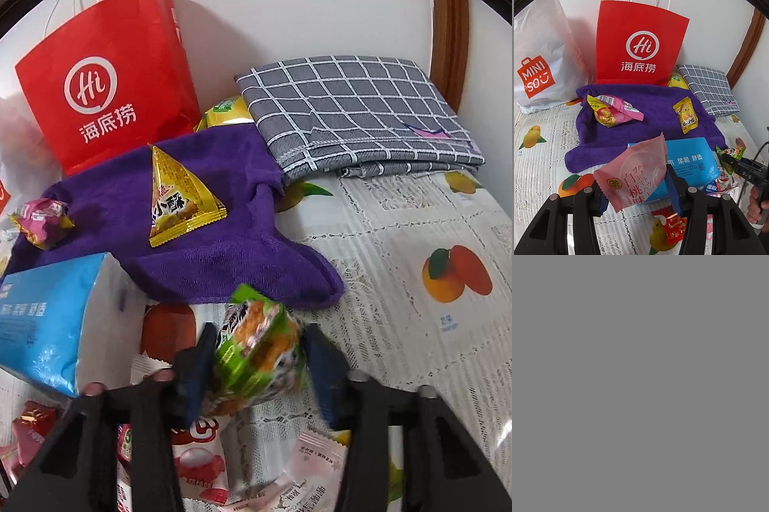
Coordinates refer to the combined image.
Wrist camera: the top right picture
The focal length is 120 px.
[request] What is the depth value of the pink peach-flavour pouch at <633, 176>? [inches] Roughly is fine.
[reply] 3 inches
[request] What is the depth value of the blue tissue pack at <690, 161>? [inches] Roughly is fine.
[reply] 7 inches
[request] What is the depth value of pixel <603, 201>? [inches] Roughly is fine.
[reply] 3 inches
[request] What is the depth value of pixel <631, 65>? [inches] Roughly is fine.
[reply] 11 inches
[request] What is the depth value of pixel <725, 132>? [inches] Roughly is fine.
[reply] 13 inches
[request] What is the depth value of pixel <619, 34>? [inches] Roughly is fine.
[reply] 8 inches
